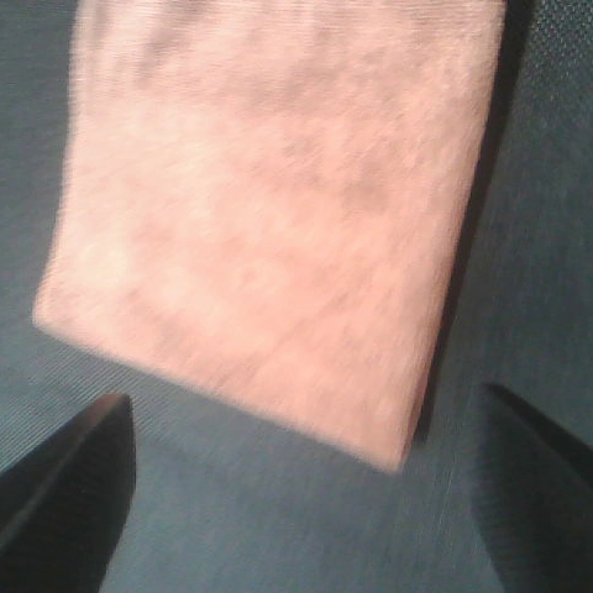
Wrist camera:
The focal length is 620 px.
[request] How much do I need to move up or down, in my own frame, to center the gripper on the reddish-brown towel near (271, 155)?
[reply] Up 3.4 cm.
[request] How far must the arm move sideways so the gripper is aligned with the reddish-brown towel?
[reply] Left 0.6 cm.
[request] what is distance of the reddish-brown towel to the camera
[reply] About 22.0 cm.
